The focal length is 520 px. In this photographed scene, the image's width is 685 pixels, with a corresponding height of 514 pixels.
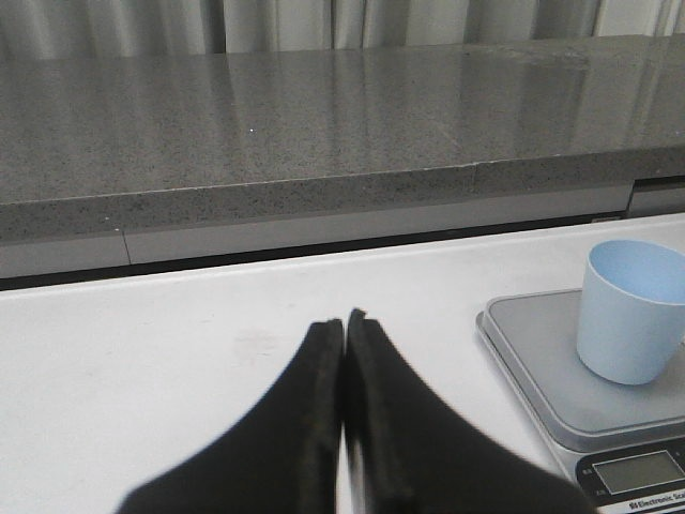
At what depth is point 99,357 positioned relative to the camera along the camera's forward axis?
45.2cm

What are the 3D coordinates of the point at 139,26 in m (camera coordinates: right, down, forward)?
(-0.385, -0.391, 1.000)

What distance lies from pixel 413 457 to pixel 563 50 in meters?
1.142

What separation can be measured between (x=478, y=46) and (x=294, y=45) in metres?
0.380

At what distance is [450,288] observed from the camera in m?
0.533

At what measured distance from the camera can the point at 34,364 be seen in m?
0.444

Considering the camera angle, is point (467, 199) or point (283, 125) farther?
point (283, 125)

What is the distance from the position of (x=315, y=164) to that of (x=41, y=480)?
36.2 cm

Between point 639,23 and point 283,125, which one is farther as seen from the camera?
point 639,23

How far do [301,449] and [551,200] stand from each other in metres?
0.619

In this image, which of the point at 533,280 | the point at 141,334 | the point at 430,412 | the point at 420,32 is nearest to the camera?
the point at 430,412

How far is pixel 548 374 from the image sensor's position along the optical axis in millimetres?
386

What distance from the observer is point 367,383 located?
90 mm

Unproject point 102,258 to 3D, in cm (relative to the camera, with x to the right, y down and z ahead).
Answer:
(-24.9, 2.6, 54.5)

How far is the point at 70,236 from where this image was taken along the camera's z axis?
1.714ft

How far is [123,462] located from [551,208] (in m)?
0.520

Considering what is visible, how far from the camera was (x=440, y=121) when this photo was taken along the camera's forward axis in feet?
2.232

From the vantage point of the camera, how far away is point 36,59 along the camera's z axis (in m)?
0.992

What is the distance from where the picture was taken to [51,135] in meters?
0.638

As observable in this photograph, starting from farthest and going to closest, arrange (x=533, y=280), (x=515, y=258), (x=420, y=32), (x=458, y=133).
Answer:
(x=420, y=32), (x=458, y=133), (x=515, y=258), (x=533, y=280)

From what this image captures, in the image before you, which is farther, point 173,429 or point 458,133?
point 458,133

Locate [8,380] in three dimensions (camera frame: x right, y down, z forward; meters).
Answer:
(-0.272, 0.120, 0.429)
